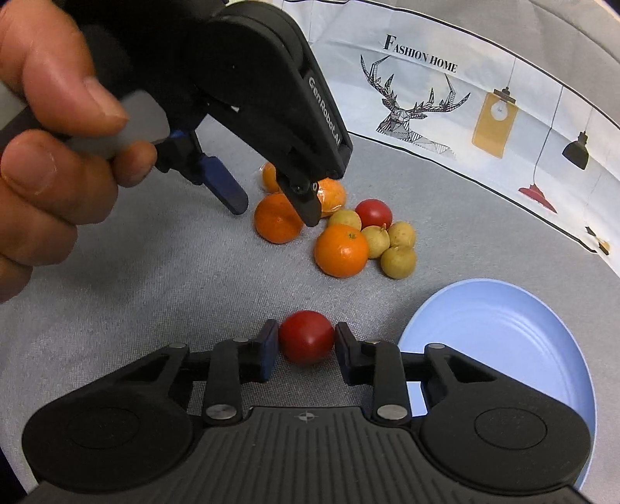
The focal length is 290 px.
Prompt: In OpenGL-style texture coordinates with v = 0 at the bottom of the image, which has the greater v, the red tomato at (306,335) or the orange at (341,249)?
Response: the orange

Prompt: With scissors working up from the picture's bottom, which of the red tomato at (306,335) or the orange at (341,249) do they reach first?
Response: the red tomato

